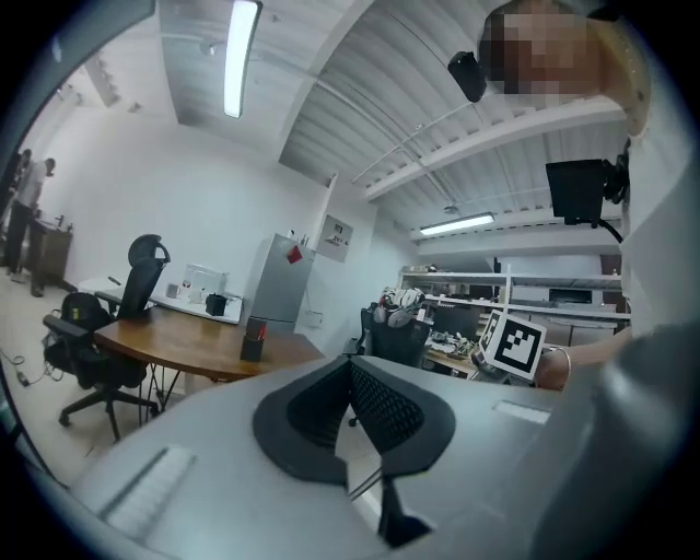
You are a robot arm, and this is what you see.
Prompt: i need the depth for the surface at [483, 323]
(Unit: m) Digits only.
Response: 1.971

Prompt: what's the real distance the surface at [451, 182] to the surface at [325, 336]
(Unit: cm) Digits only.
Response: 296.3

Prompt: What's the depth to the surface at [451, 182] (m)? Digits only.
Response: 1.988

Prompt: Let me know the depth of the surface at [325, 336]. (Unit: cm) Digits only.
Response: 238.9

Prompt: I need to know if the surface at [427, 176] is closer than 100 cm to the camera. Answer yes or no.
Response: no

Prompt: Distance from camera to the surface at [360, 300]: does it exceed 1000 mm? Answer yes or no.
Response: yes

